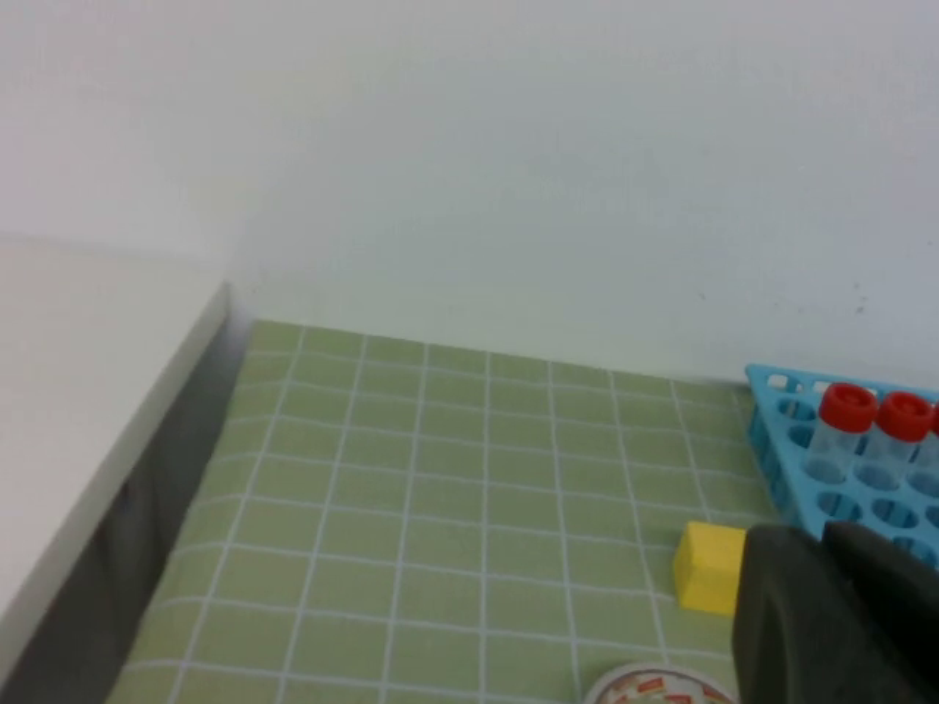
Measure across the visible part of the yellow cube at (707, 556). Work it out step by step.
Physical size ≈ 4.8 cm
Opposite edges: (701, 608), (712, 525)
Size in pixels = √((712 − 701)² + (608 − 525)²) = 84 px
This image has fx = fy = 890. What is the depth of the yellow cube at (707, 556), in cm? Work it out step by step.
Distance from the camera = focal length × physical size / size in pixels = 890 × 4.8 / 84 = 50.9 cm
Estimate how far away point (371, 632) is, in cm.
47.8
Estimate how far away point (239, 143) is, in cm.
66.4
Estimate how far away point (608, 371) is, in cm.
73.8
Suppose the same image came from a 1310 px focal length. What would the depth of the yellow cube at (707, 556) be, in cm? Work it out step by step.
Distance from the camera = focal length × physical size / size in pixels = 1310 × 4.8 / 84 = 74.9 cm
